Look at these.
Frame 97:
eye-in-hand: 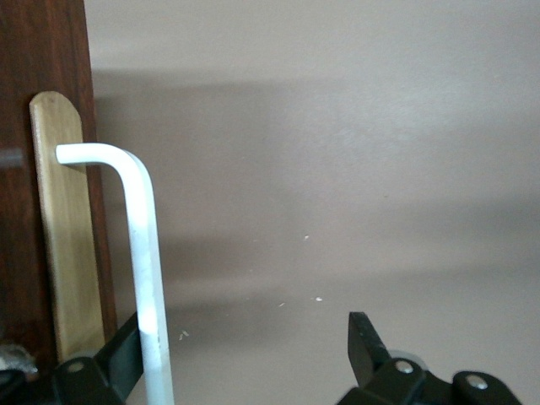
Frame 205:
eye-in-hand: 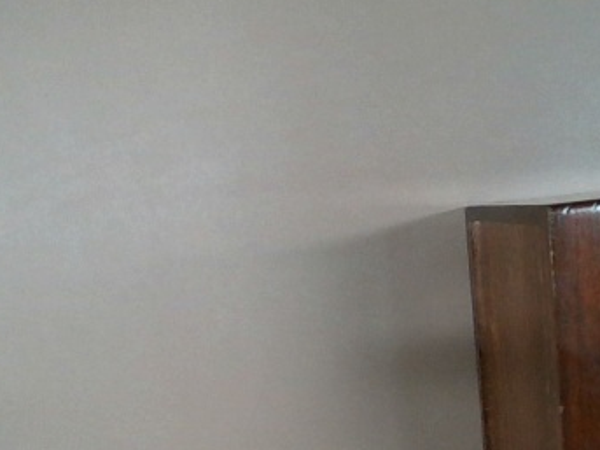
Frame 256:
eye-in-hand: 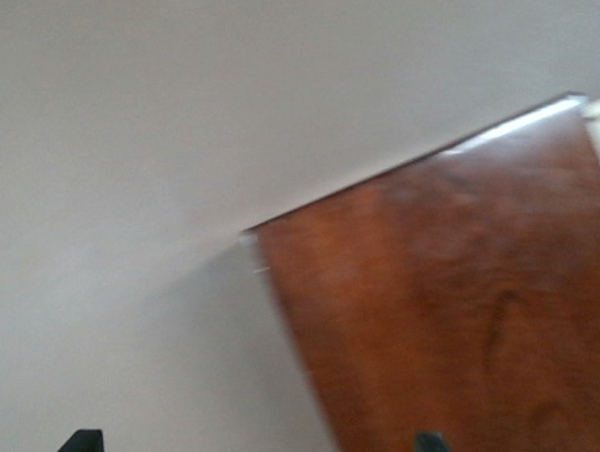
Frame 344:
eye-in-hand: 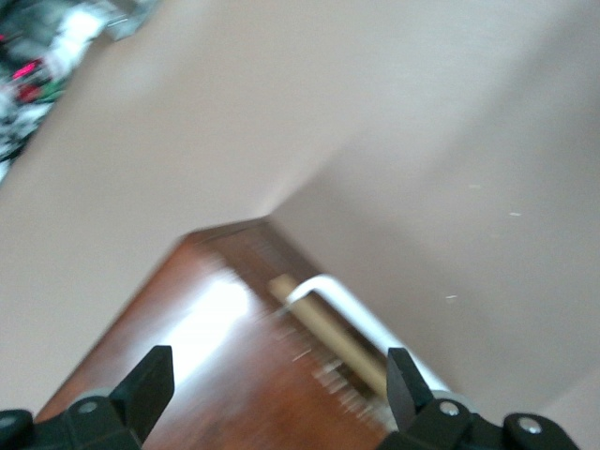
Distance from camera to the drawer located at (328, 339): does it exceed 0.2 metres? Yes.
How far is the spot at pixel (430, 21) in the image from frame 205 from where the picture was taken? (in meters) 0.584
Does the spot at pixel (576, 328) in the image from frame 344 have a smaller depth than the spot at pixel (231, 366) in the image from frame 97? No.
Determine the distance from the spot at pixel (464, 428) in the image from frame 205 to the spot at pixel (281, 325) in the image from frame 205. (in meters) 0.187
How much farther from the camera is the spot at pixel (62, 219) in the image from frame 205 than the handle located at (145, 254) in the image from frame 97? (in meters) 0.472
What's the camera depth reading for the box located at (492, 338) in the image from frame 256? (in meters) 0.380
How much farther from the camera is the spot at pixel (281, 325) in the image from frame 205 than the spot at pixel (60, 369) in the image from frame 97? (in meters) 0.488
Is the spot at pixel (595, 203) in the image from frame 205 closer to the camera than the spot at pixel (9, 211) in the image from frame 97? No.
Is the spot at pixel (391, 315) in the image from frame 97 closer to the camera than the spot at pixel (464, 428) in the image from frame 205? Yes.
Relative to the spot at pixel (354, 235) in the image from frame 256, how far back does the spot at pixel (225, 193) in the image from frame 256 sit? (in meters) 0.212
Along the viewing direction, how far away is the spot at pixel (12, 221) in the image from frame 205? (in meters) 0.596
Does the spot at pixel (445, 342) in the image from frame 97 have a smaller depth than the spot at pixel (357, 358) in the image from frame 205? Yes.
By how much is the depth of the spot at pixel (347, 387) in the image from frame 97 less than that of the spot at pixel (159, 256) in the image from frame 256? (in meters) 0.303
